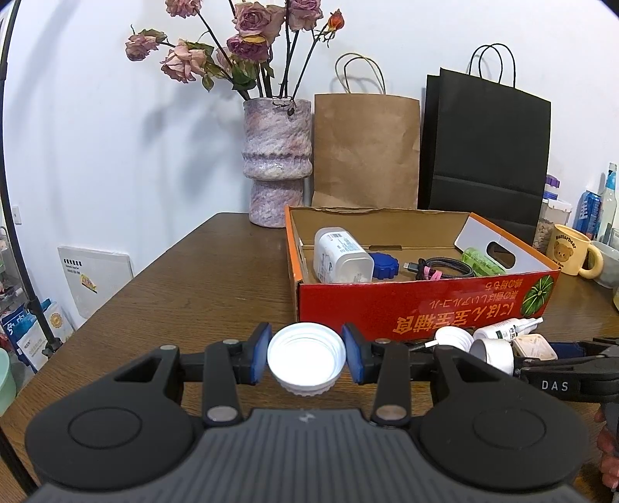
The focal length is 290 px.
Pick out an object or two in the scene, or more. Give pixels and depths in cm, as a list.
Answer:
- red box (424,305): 24.1 cm
- white cap (306,360): 12.9 cm
- worktop (194,278): 36.4 cm

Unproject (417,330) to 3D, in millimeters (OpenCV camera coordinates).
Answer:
(104, 68, 255)

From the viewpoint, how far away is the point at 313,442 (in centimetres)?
5.0

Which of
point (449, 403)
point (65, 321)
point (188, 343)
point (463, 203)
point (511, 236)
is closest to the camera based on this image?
point (449, 403)

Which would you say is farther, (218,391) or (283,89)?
(283,89)

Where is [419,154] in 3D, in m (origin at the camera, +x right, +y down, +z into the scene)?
(0.211, -0.198, 0.496)

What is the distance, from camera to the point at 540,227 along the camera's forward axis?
46.3 cm

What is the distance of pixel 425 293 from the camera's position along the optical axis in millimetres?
234

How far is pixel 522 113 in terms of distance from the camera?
377mm

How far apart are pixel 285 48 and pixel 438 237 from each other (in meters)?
0.490

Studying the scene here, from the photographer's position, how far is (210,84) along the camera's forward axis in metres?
0.404

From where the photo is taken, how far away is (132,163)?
2.118 feet

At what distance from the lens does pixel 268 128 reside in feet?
1.484

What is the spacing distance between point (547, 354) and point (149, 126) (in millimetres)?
856

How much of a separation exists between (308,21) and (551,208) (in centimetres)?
57.4

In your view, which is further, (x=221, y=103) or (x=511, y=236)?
(x=221, y=103)

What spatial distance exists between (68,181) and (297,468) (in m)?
1.072

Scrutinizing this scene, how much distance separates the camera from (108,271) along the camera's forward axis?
801 mm
